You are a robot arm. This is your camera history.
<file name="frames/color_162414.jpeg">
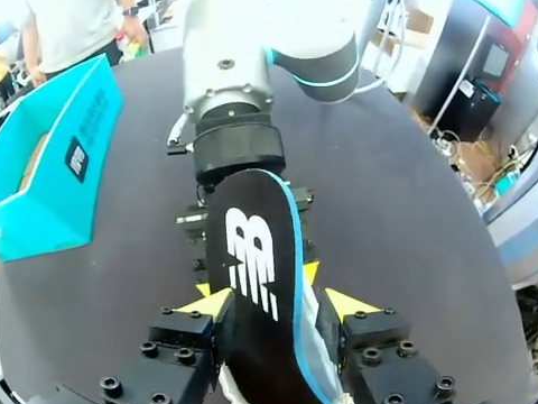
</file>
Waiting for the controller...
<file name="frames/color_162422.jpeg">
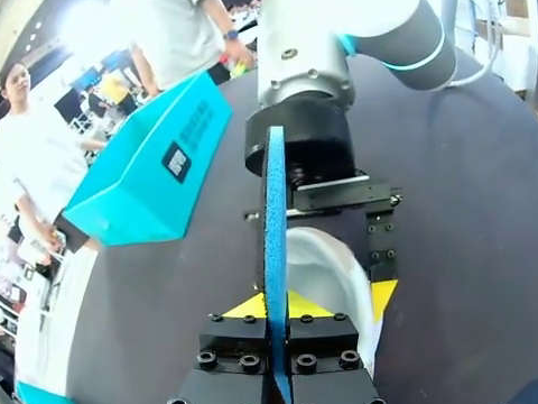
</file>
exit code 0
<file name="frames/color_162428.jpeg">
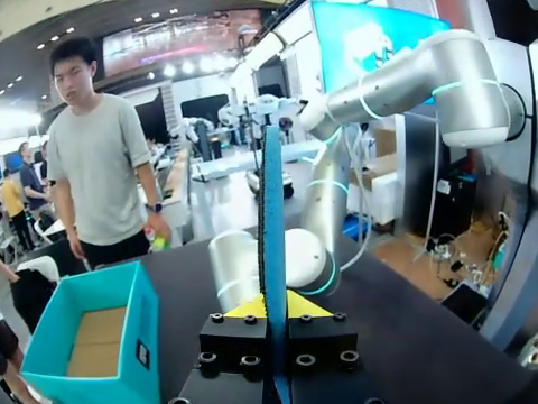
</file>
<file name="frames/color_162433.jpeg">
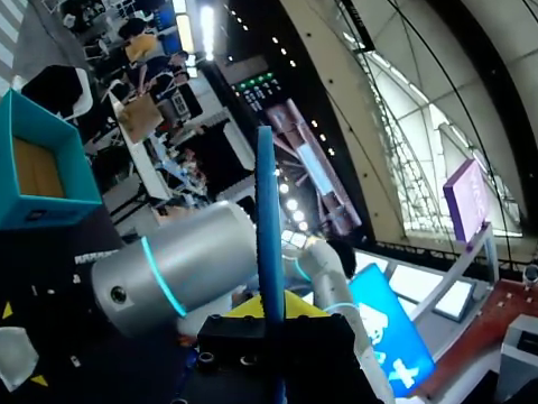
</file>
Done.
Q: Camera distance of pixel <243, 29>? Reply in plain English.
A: Maybe 564.2 centimeters.
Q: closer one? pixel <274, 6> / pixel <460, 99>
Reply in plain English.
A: Pixel <460, 99>.
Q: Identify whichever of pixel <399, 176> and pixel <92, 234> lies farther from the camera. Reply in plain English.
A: Pixel <399, 176> is more distant.
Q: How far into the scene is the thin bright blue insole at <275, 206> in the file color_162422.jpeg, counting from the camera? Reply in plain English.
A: Close to 9.2 centimeters.
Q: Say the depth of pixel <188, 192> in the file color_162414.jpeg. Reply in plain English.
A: About 32.3 centimeters from the camera.
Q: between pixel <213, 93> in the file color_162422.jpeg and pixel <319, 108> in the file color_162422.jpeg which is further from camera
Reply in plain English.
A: Pixel <213, 93> in the file color_162422.jpeg is farther.
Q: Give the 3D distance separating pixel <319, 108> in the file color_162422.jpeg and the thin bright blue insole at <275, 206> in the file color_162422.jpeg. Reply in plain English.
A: Approximately 7.8 centimeters.
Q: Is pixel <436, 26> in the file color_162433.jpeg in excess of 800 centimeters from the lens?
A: no
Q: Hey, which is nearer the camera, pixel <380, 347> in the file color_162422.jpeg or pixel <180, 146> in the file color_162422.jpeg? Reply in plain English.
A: The nearer one is pixel <380, 347> in the file color_162422.jpeg.
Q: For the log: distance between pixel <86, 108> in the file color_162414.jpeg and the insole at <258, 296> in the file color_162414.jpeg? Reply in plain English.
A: Just about 40.9 centimeters.
